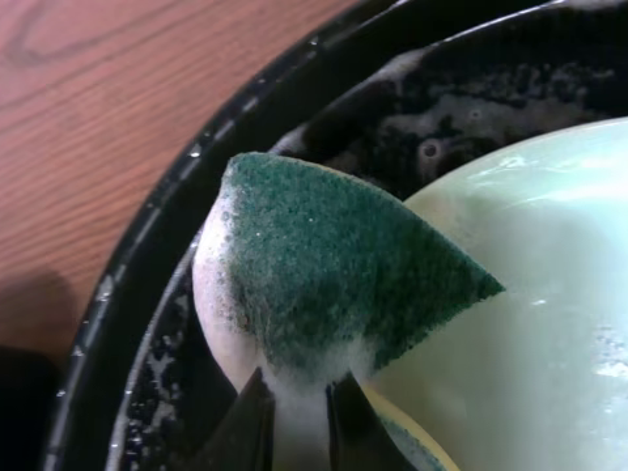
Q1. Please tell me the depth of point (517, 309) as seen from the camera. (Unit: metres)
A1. approximately 0.113 m

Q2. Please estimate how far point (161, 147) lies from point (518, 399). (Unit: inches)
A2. approximately 6.3 in

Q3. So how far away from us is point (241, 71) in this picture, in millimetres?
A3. approximately 174 mm

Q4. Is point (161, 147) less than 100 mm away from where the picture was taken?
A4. no

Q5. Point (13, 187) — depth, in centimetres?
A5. approximately 21.2 cm

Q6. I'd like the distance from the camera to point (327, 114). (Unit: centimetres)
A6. approximately 13.5 cm

